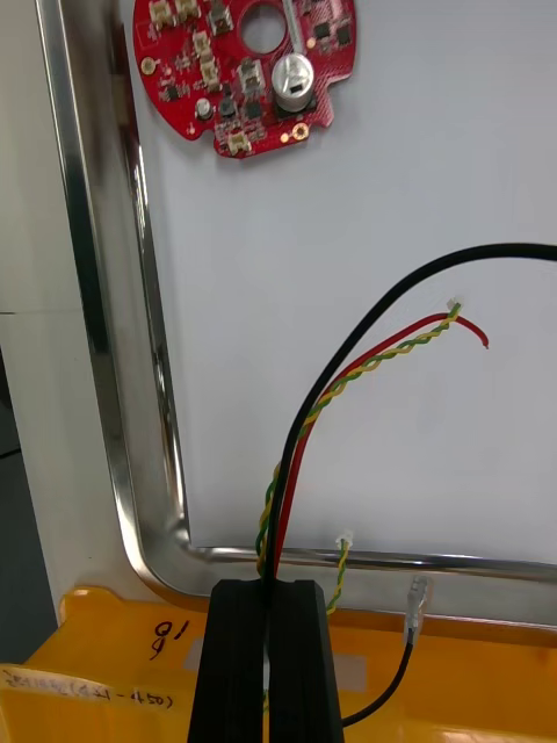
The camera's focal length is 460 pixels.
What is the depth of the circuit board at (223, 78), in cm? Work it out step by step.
True size ≈ 8.2 cm
Edge pixels: (143, 78), (341, 78)
Size in the image = 341 − 143 = 198 px
Depth = focal length × true size / size in the image = 460 × 8.2 / 198 = 19.1 cm
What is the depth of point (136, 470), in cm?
22.5
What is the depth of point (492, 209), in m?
0.19
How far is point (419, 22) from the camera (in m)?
0.18
